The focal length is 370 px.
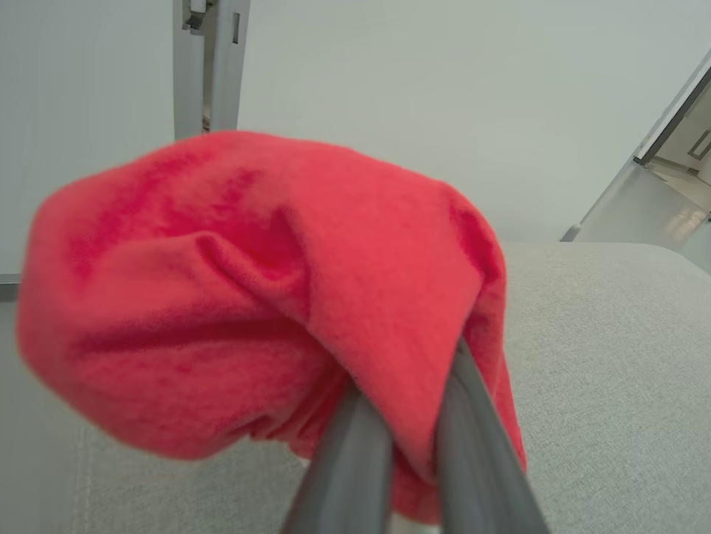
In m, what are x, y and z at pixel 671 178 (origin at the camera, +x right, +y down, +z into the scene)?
(3.197, -0.903, 3.269)

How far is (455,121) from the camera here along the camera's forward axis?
0.662 meters

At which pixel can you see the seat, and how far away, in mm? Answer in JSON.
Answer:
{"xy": [669, 385], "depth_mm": 359}

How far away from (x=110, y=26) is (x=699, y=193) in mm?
4530

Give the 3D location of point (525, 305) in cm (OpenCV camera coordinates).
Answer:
(19.3, 4.4, 39.4)

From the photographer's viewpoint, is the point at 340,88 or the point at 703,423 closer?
the point at 703,423

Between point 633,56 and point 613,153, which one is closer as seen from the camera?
point 633,56

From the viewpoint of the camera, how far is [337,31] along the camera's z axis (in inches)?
20.01

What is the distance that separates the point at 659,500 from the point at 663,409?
0.359 feet

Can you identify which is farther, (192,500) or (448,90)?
(448,90)

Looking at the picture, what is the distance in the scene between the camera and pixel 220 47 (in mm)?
490

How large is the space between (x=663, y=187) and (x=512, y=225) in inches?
129.64

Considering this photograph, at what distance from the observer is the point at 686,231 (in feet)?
7.740

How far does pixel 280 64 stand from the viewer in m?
0.520

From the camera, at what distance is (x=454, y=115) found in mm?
652

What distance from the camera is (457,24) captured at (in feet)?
1.779

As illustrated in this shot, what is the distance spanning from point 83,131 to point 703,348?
881 millimetres

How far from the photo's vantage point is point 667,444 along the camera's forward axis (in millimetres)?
298
